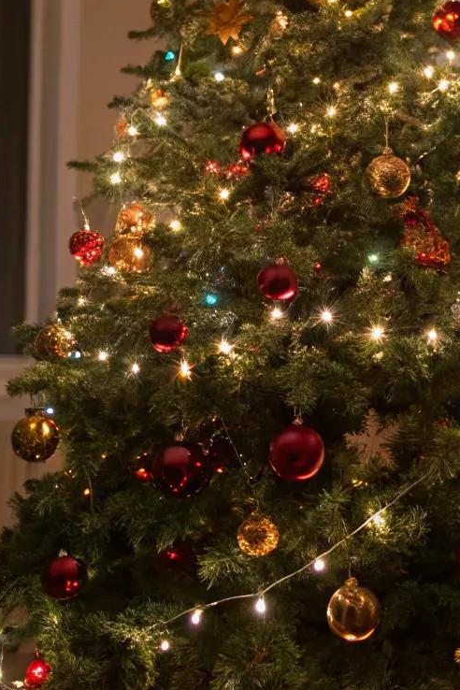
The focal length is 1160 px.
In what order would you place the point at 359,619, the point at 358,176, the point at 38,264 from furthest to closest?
the point at 38,264 > the point at 358,176 > the point at 359,619

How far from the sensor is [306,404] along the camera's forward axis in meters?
1.79

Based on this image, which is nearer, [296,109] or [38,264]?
[296,109]

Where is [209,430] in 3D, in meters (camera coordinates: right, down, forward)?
(-0.03, 0.15, 2.04)

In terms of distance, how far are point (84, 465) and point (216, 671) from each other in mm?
464

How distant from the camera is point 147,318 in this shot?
2.08m

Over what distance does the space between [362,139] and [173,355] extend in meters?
0.51

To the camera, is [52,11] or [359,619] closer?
[359,619]

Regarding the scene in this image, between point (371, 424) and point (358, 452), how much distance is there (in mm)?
547

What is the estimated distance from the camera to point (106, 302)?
2.19 m

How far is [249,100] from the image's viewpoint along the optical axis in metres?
2.17

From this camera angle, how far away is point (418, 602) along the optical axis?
73.1 inches

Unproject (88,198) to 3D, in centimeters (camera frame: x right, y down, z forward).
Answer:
(-30, -31, 249)

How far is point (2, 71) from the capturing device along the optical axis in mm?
4437

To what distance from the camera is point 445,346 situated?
187cm

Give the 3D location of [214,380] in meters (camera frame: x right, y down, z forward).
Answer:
(-0.02, 0.06, 1.90)

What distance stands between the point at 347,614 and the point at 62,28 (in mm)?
3138

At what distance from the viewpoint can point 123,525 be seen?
207 cm

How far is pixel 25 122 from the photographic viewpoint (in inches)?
174

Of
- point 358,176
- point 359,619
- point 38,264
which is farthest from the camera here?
point 38,264

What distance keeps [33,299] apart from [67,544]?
2.34 metres
